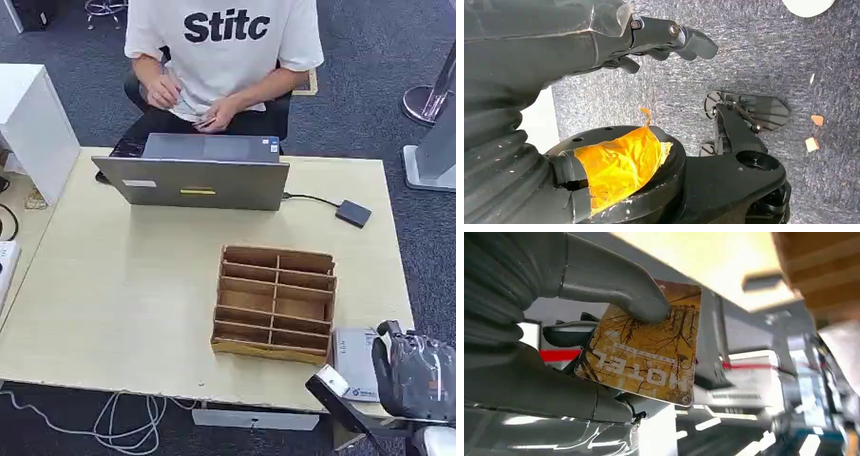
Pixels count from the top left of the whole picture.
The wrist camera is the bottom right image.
Seen from the camera, pixel <825, 299> lies at a depth of 18.3 centimetres.
Measured from the camera, pixel <815, 276> is 16.1 centimetres away.
The distance between the lens and pixel <812, 282> is 16.4 centimetres.
From where the picture was taken, pixel <833, 255> is about 15.2 centimetres away.
Pixel <835, 274> has a depth from the camera of 15.6 centimetres.
